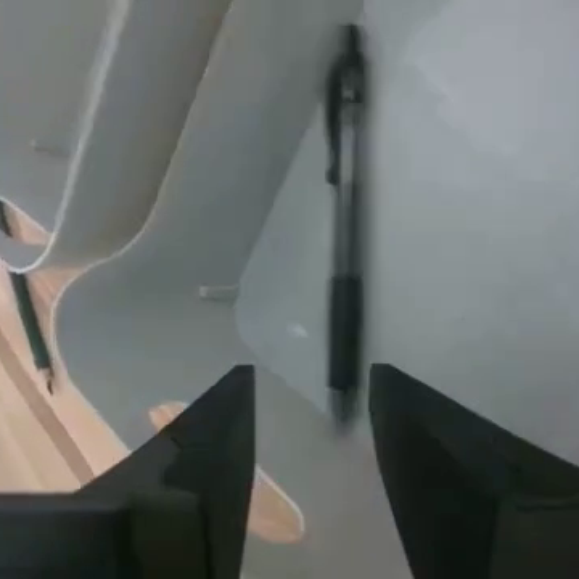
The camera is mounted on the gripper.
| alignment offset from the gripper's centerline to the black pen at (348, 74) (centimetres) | 2 to the right / 6 up |
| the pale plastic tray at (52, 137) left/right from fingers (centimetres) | 12 to the left |
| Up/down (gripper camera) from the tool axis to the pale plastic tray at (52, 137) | up |
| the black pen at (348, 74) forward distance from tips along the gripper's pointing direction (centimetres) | 10 |
